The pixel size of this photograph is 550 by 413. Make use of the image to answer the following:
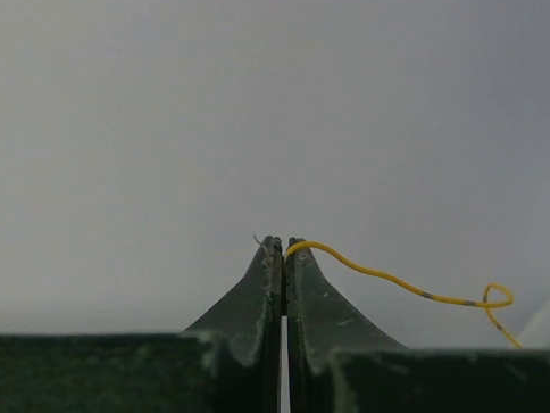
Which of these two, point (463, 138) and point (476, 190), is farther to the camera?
point (476, 190)

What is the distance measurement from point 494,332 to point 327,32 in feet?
1.368

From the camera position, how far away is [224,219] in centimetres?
46.8

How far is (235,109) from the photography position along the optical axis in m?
0.418

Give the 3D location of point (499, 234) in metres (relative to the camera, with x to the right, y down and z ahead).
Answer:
(0.239, 0.030, 0.518)

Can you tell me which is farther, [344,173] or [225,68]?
[344,173]

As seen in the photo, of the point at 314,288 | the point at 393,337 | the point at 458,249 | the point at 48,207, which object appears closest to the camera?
the point at 314,288

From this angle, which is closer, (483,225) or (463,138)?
(463,138)

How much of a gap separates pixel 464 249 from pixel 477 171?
9.3 centimetres

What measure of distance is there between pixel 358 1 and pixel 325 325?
35.7 centimetres

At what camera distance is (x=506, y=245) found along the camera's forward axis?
0.525 meters

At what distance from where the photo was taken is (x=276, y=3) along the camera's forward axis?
37.9cm

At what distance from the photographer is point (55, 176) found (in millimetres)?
431

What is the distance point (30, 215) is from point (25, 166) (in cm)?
4.9

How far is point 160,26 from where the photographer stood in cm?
37.7

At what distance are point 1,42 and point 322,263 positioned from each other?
0.343 meters

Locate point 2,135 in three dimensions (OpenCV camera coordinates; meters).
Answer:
(-0.226, -0.059, 0.408)

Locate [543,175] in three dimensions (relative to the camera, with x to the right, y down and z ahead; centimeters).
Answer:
(27.3, -3.1, 48.8)

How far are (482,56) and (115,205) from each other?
1.157ft

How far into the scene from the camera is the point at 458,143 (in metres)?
0.457

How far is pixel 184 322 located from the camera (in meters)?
0.522

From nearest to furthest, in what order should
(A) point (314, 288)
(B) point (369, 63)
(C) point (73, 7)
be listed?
(A) point (314, 288), (C) point (73, 7), (B) point (369, 63)

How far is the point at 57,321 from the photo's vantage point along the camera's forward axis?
1.667 feet
